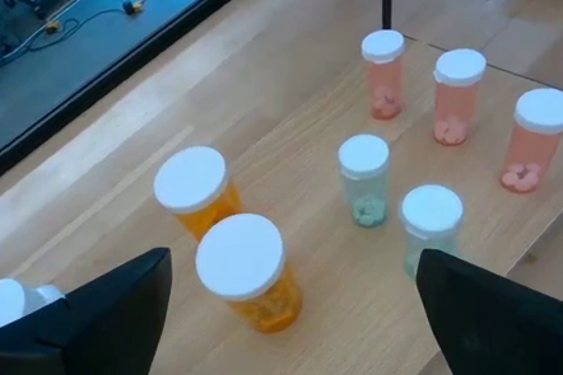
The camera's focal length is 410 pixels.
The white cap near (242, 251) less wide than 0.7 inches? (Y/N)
N

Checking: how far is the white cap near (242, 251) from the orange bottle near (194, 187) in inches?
around 2.1 inches

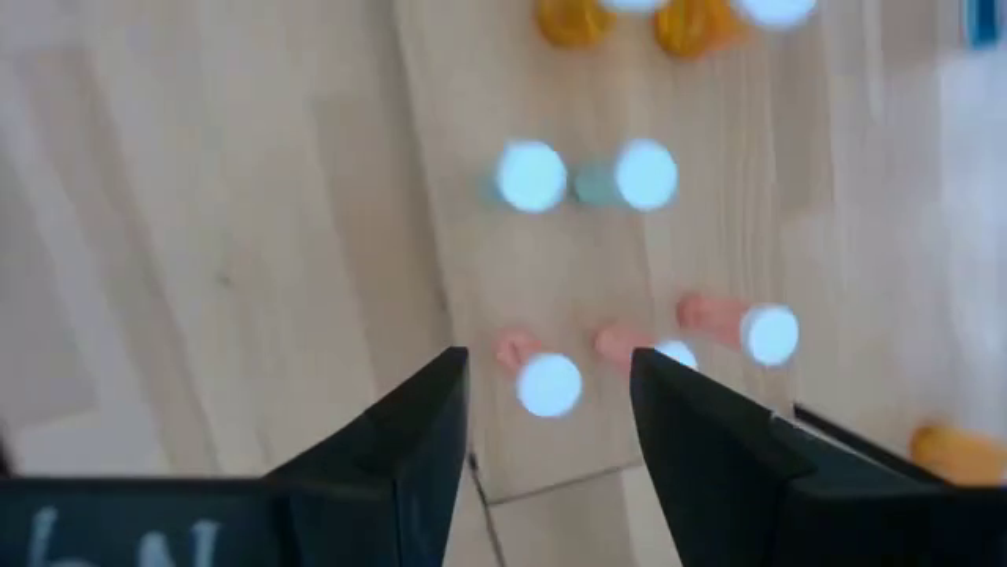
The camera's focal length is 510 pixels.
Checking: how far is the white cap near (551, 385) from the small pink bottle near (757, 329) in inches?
around 3.9 inches

